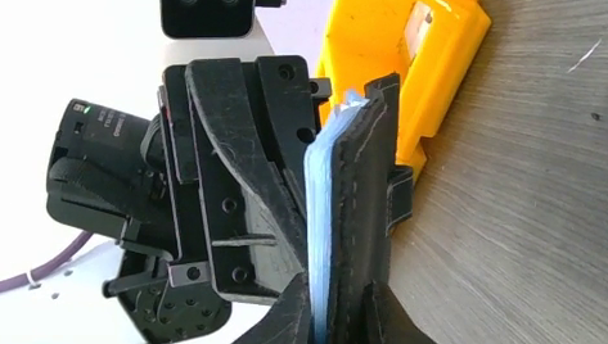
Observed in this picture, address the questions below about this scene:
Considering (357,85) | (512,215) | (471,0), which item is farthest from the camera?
(357,85)

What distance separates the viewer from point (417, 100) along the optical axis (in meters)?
0.396

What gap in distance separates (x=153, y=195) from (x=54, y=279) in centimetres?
10.7

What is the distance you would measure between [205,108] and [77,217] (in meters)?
0.143

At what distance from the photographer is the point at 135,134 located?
0.315 meters

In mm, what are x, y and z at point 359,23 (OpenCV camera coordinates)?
(52, -137, 527)

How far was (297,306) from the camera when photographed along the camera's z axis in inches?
4.43

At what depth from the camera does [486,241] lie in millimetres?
342

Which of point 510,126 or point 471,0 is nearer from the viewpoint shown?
point 510,126

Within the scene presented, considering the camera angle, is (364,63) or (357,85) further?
(364,63)

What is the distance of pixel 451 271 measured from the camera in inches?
14.95

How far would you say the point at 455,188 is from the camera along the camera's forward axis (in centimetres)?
39.5

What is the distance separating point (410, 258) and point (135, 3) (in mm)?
474

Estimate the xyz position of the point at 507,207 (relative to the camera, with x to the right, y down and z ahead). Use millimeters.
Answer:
(122, 21, 324)

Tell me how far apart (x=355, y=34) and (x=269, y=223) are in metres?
0.367

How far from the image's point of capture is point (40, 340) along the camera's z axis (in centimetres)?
36.5

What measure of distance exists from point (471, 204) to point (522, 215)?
62mm

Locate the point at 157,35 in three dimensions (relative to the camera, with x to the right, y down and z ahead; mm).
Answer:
(-178, -167, 721)

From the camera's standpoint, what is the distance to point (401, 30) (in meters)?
0.533

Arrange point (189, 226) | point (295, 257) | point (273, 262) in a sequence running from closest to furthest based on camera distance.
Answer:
point (295, 257) < point (273, 262) < point (189, 226)

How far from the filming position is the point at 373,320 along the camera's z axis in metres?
0.103

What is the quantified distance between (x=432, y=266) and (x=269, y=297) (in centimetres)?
23.1

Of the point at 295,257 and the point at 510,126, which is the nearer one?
the point at 295,257
